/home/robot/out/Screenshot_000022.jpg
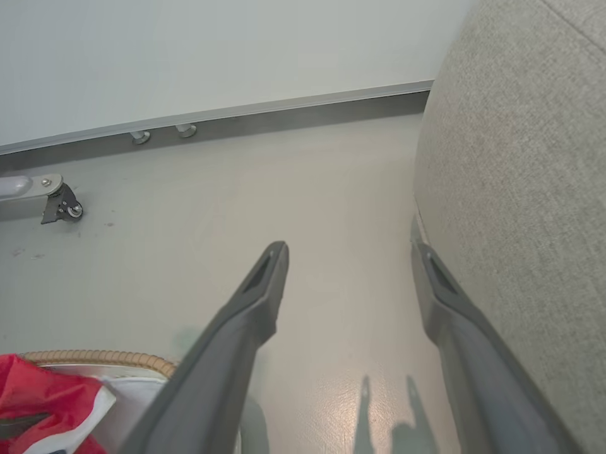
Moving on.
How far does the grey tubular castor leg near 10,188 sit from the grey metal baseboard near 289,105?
48.4 cm
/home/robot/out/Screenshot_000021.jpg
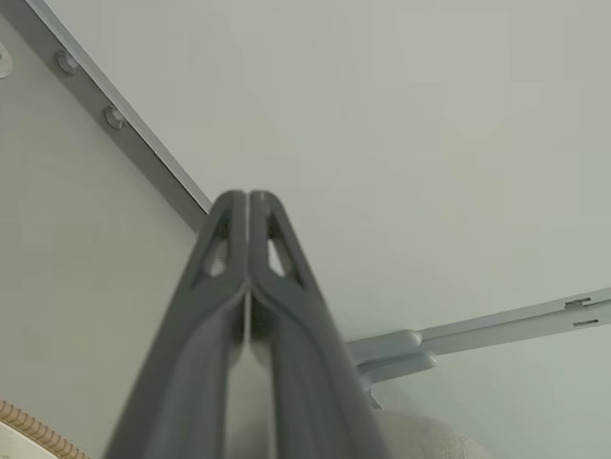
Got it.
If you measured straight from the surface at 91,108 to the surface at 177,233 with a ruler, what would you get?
22.9 cm
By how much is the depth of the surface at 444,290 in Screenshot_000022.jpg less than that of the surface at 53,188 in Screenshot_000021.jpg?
54.0 cm
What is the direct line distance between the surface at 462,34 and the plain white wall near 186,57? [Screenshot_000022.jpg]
42.4 cm
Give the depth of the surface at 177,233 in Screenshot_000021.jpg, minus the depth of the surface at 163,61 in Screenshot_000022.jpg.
31.7 cm
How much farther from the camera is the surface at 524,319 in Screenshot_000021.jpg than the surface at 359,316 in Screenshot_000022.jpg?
50.1 cm
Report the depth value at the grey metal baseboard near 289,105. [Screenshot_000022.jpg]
55.7 cm
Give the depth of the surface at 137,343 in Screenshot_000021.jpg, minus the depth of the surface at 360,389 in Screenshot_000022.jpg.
32.5 cm
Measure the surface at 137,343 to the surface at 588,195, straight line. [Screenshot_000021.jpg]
59.8 cm
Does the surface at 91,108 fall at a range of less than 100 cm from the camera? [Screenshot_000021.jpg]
yes
